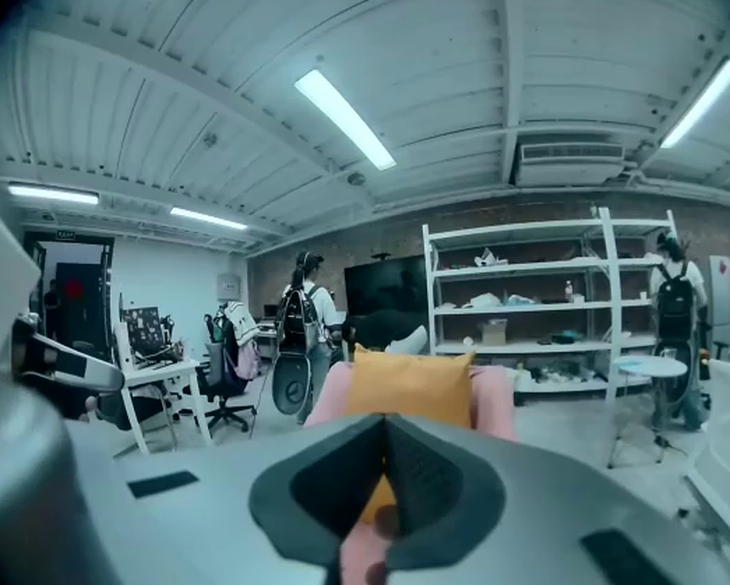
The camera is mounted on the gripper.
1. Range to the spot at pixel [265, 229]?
approx. 3.74 m
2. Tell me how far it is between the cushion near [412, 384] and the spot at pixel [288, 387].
approx. 1.21 m
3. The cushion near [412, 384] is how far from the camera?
approx. 0.51 m
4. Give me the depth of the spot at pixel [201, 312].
approx. 4.13 m
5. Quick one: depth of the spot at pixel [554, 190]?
approx. 1.95 m
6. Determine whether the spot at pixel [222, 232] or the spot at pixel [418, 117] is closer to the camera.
the spot at pixel [418, 117]
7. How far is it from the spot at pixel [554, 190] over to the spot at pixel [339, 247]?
approx. 3.34 m
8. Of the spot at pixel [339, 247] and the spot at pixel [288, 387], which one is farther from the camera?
the spot at pixel [339, 247]
